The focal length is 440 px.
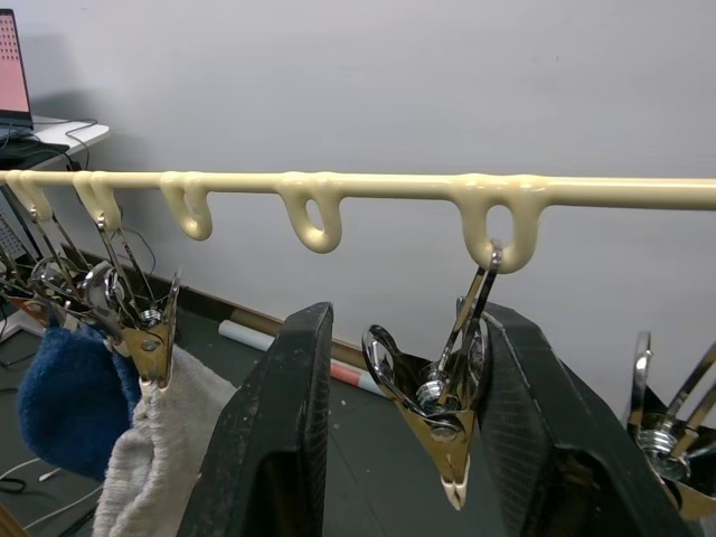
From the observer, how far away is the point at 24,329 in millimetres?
1215

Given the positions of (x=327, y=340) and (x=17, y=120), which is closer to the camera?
(x=327, y=340)

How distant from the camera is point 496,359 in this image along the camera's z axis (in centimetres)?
8.3

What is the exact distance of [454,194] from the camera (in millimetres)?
93

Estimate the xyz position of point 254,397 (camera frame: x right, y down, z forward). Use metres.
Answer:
(-0.017, 0.021, 0.069)

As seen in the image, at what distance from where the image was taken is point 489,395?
87mm

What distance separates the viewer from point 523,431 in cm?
6.9

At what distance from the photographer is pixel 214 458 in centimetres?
6.2

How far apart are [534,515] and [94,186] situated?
145mm

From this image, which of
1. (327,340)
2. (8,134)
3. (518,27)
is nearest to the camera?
(327,340)

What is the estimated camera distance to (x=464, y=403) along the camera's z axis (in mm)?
94

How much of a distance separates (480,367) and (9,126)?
4.052ft

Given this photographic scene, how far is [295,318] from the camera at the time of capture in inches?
3.62

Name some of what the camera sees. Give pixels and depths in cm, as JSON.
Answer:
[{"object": "free silver clip", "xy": [442, 420], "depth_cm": 9.5}]

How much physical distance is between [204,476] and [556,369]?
0.057 metres

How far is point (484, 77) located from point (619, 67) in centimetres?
18.4

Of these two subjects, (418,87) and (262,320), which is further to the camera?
(262,320)

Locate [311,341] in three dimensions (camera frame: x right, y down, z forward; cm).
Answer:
(-0.9, 1.4, 8.0)
